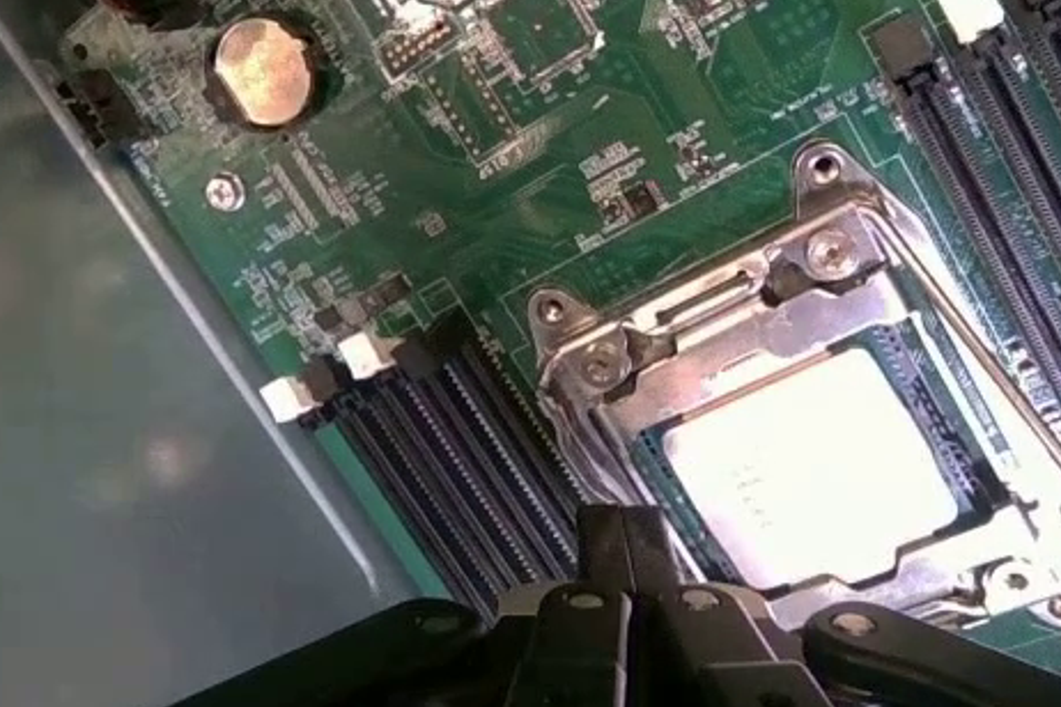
* **the cpu width (real):** 42 millimeters
* **true distance the green motherboard at pixel (508, 40) to the cpu at pixel (818, 464):** 94 millimeters
